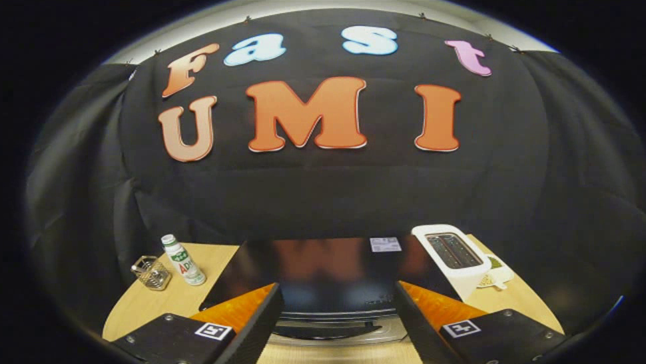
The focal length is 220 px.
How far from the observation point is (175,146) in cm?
75.3

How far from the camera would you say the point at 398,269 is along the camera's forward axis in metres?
0.29

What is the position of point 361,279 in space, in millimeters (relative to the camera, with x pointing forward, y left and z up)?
(270, -53, -154)

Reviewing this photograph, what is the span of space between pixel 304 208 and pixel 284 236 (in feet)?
0.54

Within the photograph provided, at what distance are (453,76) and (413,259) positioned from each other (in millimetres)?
728

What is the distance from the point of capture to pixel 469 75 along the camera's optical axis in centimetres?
57.4

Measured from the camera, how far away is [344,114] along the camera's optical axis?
2.208ft

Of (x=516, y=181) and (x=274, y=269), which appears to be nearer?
(x=274, y=269)

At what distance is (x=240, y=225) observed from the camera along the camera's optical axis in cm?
82.5

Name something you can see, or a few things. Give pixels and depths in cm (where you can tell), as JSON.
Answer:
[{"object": "black toaster oven", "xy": [320, 267], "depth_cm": 30.8}, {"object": "clear cup", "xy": [151, 273]}, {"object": "silvery door handle", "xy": [339, 335]}, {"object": "small white bottle", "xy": [183, 260], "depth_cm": 43.8}, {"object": "white slot toaster", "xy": [453, 253], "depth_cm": 36.5}]

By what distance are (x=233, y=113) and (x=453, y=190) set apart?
0.86 metres

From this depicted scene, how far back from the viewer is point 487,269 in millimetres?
295

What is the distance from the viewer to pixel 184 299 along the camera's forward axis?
1.359ft

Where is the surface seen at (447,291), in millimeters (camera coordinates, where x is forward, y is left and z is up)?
(221, -167, -162)

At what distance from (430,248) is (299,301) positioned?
298mm

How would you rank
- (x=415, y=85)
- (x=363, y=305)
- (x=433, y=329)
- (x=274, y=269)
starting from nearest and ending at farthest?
(x=433, y=329) → (x=363, y=305) → (x=274, y=269) → (x=415, y=85)

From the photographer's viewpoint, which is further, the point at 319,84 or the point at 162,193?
the point at 162,193

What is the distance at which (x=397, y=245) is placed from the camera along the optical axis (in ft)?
1.18
